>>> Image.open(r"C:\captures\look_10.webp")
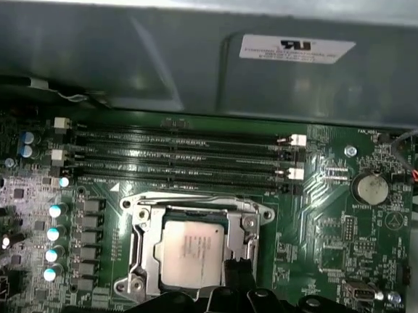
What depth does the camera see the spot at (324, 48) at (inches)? 3.2
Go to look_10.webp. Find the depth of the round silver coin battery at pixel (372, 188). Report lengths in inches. 7.3
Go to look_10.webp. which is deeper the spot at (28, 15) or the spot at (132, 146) spot at (132, 146)
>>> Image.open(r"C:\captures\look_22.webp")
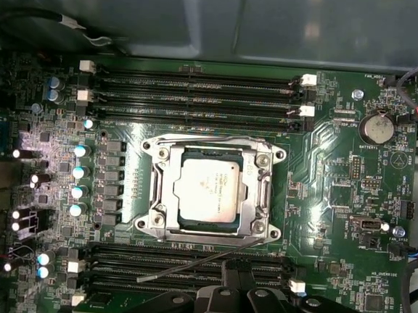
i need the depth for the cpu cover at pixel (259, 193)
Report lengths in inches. 7.7
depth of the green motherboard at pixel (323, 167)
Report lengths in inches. 8.0
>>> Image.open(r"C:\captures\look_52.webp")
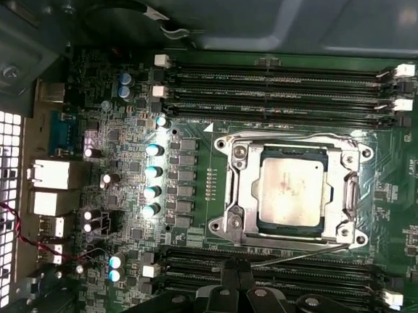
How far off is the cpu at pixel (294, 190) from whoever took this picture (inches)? 7.1
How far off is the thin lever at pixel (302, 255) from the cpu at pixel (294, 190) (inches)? 1.7
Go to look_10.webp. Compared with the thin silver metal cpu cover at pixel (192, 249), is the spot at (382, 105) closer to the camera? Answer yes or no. Yes.
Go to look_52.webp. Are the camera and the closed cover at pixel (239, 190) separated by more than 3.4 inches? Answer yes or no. Yes.
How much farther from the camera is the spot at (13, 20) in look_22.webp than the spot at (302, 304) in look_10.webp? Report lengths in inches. 2.0
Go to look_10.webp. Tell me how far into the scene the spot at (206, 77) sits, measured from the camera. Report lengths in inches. 4.6
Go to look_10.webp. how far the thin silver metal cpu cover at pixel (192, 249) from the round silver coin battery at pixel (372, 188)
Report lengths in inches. 4.8
